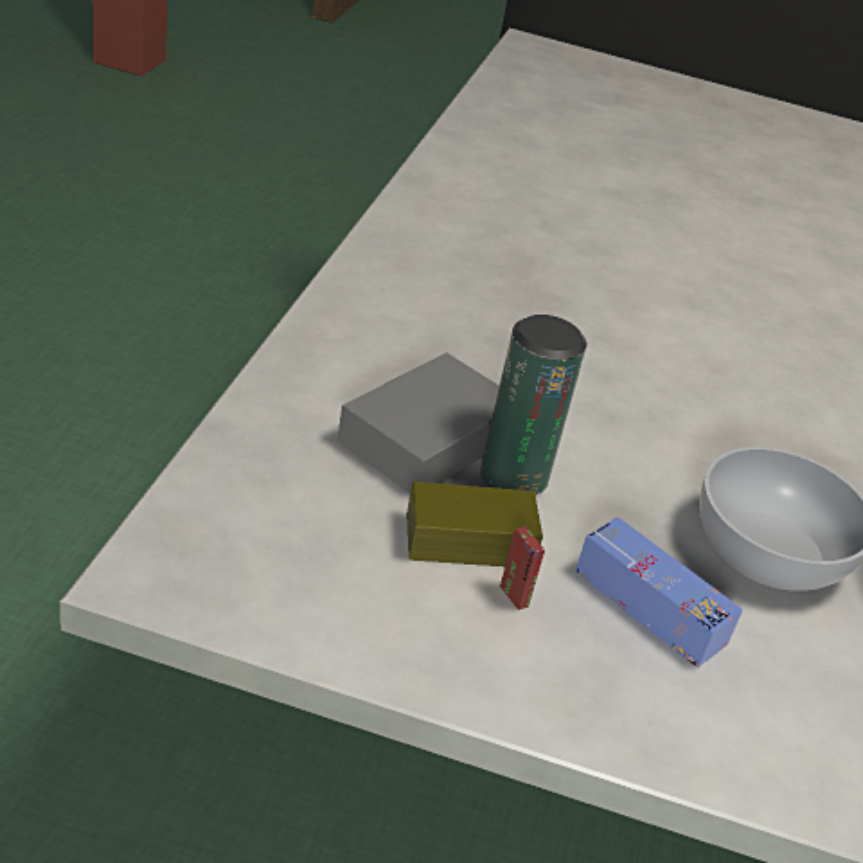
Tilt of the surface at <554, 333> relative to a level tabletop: 0 degrees
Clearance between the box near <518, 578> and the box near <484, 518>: 0.016 metres
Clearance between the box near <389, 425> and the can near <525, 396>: 0.005 metres
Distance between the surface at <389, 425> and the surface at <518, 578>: 0.162 metres
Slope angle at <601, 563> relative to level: 90 degrees
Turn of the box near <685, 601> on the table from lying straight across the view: 46 degrees
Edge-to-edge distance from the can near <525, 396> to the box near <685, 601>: 0.069 metres
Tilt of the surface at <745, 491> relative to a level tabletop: 53 degrees
